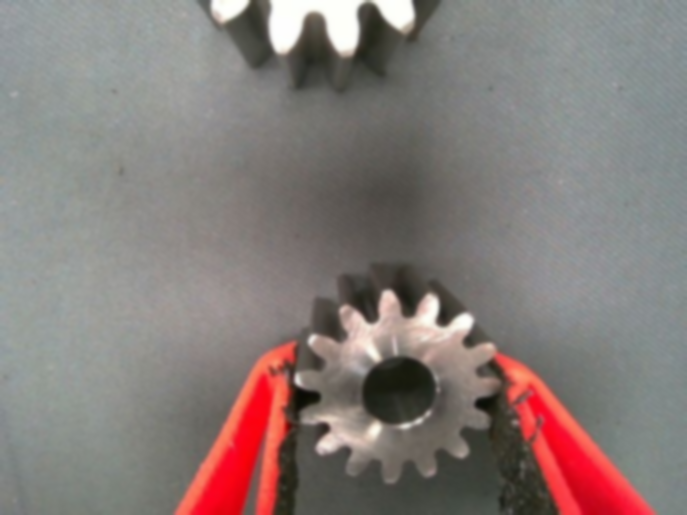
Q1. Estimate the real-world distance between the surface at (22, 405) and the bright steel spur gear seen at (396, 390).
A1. 93 millimetres

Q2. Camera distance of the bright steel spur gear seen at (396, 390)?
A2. 87 millimetres

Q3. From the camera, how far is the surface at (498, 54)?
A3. 97 millimetres

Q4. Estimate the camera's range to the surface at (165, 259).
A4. 98 millimetres

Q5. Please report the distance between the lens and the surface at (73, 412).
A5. 104 millimetres

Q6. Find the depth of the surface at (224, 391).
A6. 106 millimetres

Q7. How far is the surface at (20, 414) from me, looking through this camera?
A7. 104 millimetres

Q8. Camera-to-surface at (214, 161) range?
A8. 95 millimetres

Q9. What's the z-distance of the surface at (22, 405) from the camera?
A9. 103 millimetres

